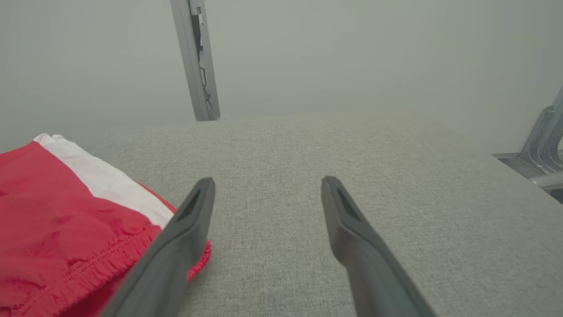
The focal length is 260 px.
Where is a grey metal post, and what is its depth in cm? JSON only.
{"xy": [188, 27], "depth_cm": 59.2}
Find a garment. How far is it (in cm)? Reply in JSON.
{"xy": [28, 215], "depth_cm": 19.0}
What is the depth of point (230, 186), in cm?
25.3
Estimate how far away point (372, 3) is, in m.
0.584
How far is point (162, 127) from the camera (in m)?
0.397
